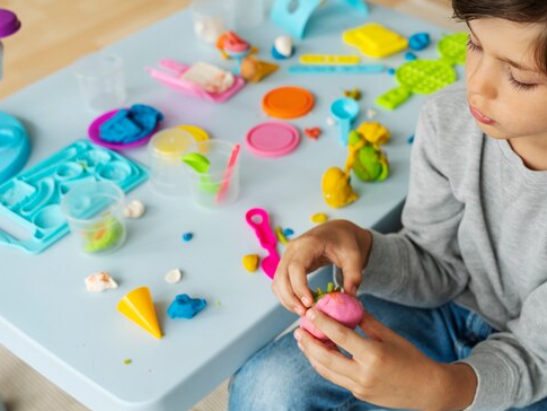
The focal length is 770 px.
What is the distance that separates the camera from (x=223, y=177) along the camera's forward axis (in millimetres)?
881

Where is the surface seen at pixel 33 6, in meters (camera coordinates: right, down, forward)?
(-0.70, -0.58, 2.25)

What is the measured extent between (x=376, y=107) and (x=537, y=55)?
40 cm

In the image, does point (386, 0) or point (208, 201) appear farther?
point (386, 0)

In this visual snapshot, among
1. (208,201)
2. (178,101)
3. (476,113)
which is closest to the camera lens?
(476,113)

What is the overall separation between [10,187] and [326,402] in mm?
442

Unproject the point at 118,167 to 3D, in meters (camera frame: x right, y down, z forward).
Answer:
(-0.19, -0.05, 0.94)

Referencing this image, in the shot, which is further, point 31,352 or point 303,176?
point 303,176

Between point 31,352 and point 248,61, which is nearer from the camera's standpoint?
point 31,352

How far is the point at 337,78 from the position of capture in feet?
3.61

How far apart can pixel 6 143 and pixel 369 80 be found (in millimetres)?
500

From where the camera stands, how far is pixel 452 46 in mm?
1157

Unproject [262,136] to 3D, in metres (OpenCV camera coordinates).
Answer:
(-0.01, -0.09, 0.99)

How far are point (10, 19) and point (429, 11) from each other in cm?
161

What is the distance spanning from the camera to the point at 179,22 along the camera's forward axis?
1.22 metres

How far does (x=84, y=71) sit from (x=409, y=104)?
1.46 feet

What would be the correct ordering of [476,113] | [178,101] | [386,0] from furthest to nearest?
1. [386,0]
2. [178,101]
3. [476,113]

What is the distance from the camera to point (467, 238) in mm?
894

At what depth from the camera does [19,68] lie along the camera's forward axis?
1.99 metres

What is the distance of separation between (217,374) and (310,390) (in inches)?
5.6

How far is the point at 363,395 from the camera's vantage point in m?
0.74

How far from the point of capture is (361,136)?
0.96 meters

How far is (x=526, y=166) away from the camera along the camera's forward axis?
814 millimetres
